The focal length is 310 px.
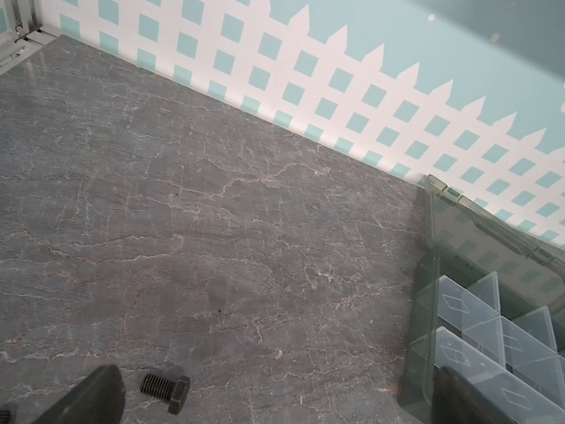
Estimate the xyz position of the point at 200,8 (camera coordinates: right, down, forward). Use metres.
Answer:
(-0.119, -0.275, 0.445)

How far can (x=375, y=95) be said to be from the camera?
1.666 ft

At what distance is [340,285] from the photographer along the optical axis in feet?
1.219

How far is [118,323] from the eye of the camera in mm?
259

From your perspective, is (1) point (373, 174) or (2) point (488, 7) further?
(1) point (373, 174)

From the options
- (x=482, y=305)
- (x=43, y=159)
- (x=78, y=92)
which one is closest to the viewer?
(x=43, y=159)

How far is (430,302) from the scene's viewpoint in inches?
13.81

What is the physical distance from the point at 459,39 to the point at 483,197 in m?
0.305

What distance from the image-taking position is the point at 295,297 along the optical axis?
340 mm

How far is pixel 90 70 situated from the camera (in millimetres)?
423

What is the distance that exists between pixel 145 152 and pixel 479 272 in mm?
445

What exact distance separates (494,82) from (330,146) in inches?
10.22

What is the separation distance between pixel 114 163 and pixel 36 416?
232mm

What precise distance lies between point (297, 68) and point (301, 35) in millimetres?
45

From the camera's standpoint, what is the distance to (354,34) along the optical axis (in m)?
0.451

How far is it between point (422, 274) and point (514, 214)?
0.381 metres

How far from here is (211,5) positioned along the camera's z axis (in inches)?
17.38

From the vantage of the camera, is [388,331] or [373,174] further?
[373,174]

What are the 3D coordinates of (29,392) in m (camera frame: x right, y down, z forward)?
(-0.177, 0.118, 0.214)

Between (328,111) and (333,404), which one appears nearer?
(333,404)

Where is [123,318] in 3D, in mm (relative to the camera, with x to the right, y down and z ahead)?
(-136, 85, 264)

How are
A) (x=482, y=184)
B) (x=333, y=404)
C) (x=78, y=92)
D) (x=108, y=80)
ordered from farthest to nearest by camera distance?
(x=482, y=184) → (x=108, y=80) → (x=78, y=92) → (x=333, y=404)

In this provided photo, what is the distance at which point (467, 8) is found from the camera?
0.417 m
